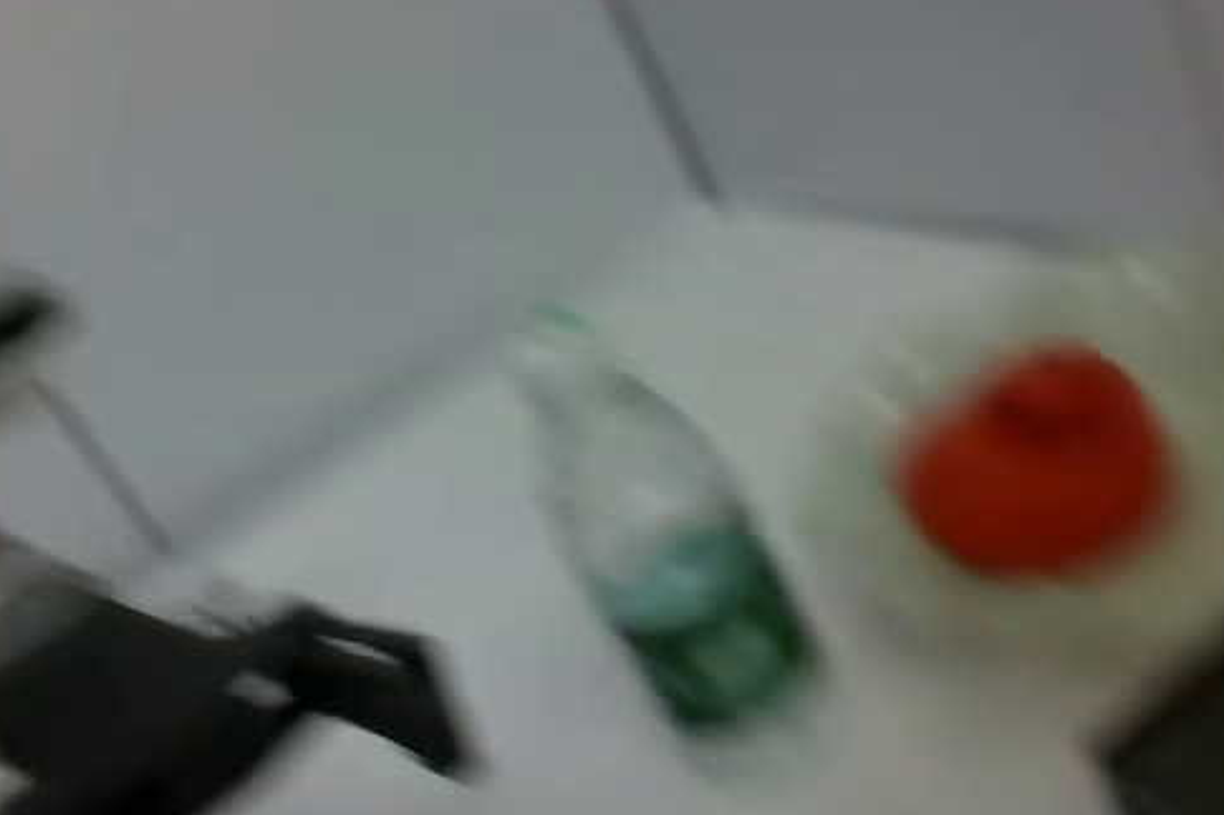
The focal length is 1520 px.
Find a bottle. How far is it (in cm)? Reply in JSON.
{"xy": [672, 563], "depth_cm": 47.3}
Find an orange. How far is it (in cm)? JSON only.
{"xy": [1038, 460], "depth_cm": 51.0}
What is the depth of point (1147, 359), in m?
0.579
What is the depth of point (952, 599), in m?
0.533
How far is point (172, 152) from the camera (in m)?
0.860
